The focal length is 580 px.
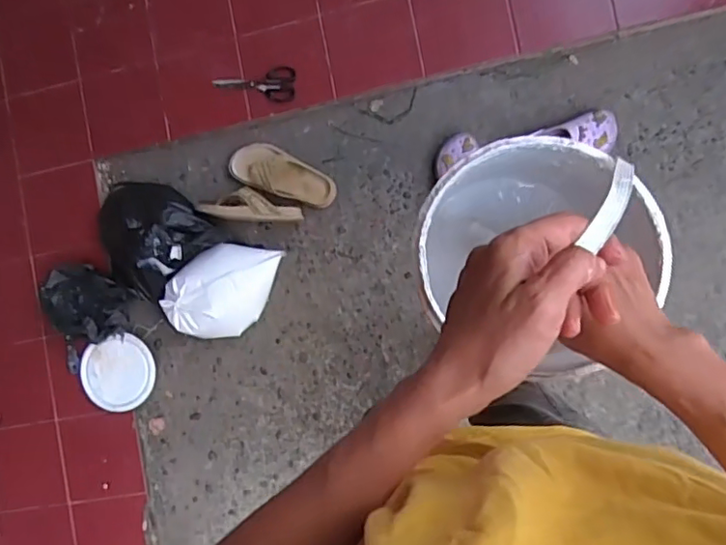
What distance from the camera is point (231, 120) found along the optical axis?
135.2 cm

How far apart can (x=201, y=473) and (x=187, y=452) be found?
5.9 cm

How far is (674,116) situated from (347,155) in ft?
2.32

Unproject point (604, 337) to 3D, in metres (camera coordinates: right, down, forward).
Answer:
(0.153, 0.042, 0.382)

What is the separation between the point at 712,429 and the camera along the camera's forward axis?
34.4cm

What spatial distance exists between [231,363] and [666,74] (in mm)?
1163

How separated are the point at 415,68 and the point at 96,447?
3.879 ft

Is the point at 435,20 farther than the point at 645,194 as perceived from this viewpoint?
Yes

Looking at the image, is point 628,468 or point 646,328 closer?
point 628,468

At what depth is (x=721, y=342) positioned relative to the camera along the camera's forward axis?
1.29 meters

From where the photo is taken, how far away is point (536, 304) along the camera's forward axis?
0.27 m

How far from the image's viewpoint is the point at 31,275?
4.515ft

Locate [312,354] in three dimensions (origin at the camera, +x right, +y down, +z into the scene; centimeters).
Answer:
(-12.1, 19.3, 135.7)

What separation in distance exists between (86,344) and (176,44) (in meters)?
0.76

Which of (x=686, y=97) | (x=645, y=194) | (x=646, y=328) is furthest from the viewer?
(x=686, y=97)

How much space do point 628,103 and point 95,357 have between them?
1.34 m

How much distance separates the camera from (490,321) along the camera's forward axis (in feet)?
0.93

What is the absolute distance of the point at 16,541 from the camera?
1385 millimetres

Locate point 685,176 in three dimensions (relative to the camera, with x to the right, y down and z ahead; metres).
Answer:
(0.689, -0.206, 1.297)

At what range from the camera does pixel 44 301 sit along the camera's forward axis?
1.36 meters

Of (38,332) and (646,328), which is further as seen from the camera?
(38,332)

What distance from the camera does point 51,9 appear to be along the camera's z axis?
1386 millimetres

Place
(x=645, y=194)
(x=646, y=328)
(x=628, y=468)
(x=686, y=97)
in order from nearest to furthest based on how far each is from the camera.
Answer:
(x=628, y=468), (x=646, y=328), (x=645, y=194), (x=686, y=97)
